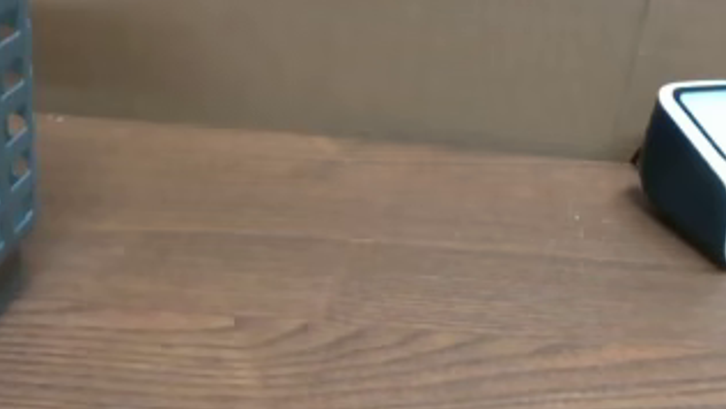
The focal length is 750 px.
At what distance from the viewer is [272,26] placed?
60.6 centimetres

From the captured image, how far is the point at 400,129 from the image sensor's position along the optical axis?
0.632m

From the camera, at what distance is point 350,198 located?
0.533 meters

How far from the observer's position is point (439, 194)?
1.781 feet

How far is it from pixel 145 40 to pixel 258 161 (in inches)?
5.53

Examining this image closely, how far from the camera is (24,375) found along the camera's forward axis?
0.362 metres

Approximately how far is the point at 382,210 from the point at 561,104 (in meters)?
0.193

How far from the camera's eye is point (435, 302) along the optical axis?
1.388 ft

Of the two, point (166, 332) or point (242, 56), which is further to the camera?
point (242, 56)

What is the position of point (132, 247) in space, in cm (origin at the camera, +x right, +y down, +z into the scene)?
(-13.6, 2.6, 46.7)

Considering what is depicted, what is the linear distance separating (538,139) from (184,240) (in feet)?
1.000

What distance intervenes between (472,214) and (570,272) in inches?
3.56

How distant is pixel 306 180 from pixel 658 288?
25.9 cm

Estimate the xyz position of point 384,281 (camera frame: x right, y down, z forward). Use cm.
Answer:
(1.4, 4.6, 44.1)

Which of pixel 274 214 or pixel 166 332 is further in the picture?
pixel 274 214

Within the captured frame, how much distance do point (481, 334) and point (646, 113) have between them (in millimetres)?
301

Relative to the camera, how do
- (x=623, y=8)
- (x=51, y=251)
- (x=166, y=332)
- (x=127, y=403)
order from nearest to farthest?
(x=127, y=403), (x=166, y=332), (x=51, y=251), (x=623, y=8)

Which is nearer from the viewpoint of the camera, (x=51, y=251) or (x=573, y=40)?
(x=51, y=251)

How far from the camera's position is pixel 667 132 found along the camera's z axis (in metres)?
0.493

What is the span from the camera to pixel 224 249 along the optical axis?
0.468m

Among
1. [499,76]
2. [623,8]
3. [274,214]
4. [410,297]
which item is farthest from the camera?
[499,76]

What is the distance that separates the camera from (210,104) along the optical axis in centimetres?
64.3

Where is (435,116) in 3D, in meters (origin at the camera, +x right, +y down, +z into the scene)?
(0.061, -0.073, 0.622)
